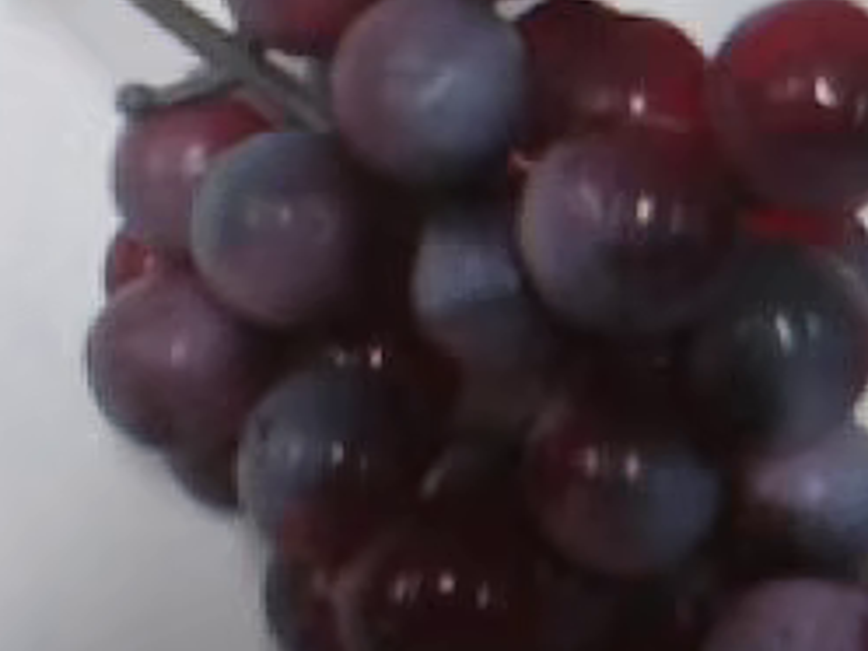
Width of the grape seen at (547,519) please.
1.7 centimetres.
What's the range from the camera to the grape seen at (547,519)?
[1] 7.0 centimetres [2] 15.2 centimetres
2
